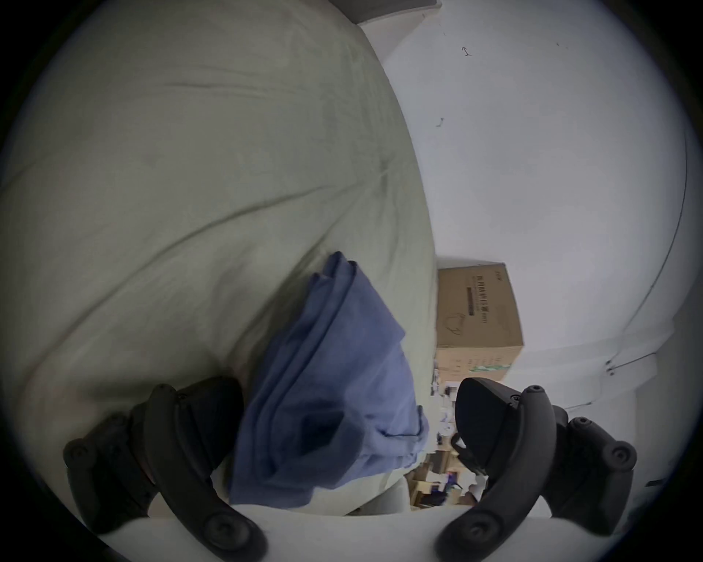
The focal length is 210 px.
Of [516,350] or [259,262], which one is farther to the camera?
[516,350]

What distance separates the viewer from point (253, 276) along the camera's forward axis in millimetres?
94

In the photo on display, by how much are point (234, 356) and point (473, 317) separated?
3.978 ft

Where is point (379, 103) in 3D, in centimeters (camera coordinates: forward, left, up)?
(36.5, -6.5, 41.4)

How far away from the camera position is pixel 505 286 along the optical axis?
1.067 meters

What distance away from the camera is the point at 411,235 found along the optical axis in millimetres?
487

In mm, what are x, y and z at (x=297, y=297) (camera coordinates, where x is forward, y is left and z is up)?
(122, 32, -9)

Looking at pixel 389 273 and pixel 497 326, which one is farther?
pixel 497 326

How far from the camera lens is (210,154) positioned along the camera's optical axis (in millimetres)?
69

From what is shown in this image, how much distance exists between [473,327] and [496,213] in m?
0.658

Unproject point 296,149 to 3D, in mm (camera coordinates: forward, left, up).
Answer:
(124, 39, 93)

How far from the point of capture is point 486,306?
1036 mm

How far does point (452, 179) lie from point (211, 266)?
1156mm

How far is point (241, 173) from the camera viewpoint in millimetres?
86

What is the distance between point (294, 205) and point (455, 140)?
3.436 feet

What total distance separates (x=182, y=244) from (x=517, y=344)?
3.981ft

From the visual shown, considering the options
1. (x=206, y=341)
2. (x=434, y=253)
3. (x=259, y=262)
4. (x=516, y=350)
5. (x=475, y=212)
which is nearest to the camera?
(x=206, y=341)

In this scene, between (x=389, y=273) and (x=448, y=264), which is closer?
(x=389, y=273)

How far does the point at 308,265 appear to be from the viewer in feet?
0.446

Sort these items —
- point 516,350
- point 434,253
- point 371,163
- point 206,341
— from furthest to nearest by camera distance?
point 434,253 → point 516,350 → point 371,163 → point 206,341

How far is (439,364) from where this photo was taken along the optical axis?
1.120 m

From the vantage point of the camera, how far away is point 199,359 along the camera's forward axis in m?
0.066

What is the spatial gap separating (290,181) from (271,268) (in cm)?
5.9
